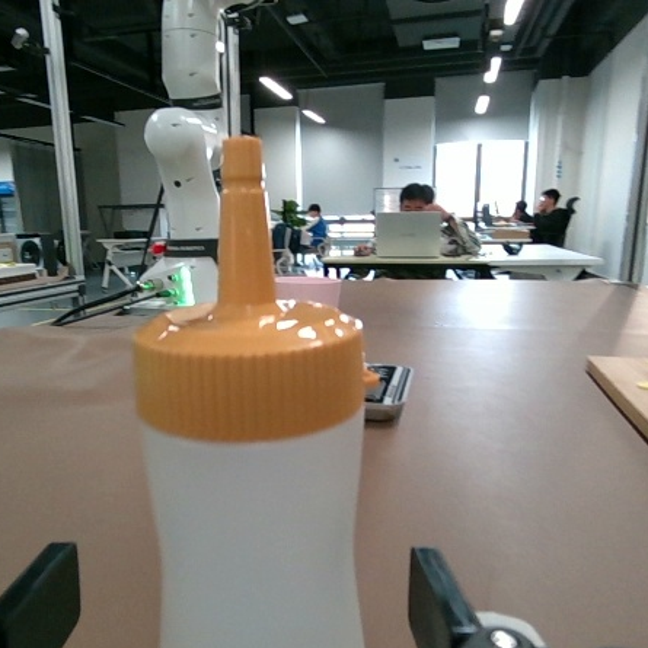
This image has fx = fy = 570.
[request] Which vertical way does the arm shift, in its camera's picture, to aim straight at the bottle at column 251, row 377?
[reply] Up.
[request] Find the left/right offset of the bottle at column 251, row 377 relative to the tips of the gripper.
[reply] Right: 0.3 cm.
